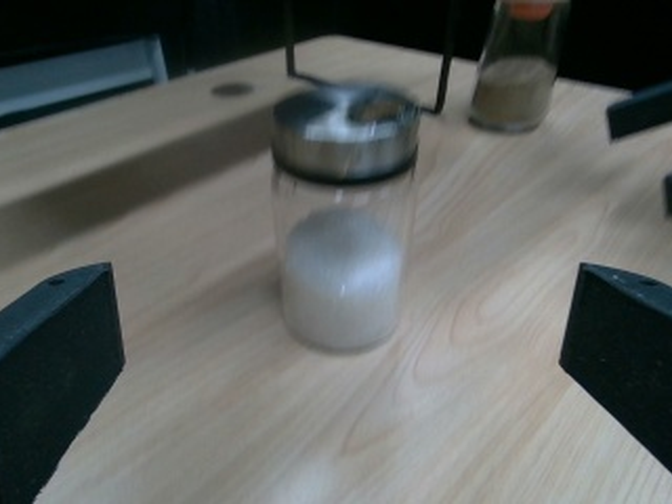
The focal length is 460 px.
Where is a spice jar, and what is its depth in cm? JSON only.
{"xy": [521, 53], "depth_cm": 36.1}
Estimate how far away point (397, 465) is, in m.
0.169
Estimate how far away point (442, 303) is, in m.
0.237
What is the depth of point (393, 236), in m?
0.187
